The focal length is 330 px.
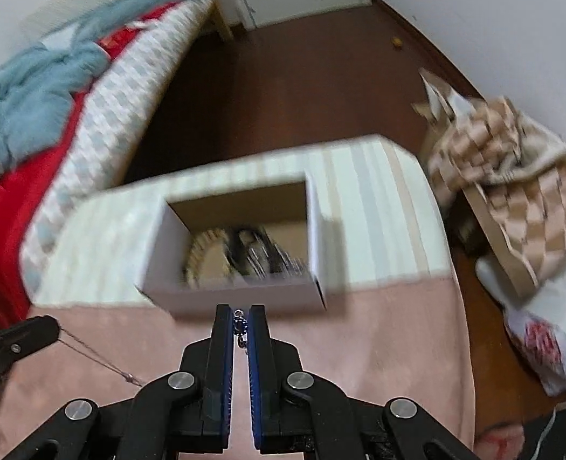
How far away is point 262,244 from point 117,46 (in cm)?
117.4

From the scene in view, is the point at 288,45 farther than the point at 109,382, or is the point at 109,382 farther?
the point at 288,45

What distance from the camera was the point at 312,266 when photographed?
275mm

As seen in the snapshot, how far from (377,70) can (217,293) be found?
1390 mm

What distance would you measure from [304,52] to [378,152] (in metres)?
1.45

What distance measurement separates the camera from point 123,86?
79.0 cm

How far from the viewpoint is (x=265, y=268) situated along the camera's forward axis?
36.3cm

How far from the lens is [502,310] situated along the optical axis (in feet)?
2.12

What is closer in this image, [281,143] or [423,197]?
[423,197]

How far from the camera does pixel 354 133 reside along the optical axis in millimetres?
1129

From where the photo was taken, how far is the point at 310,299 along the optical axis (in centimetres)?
30.4

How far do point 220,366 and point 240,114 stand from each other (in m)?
1.40

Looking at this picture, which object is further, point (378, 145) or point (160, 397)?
point (378, 145)

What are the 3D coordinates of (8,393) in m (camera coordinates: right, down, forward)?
(-0.392, 0.247, 0.316)

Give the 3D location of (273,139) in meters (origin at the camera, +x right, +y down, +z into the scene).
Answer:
(-0.033, -0.335, 1.210)

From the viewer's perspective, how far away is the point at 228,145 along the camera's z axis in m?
1.25

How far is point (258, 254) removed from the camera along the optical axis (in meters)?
0.38
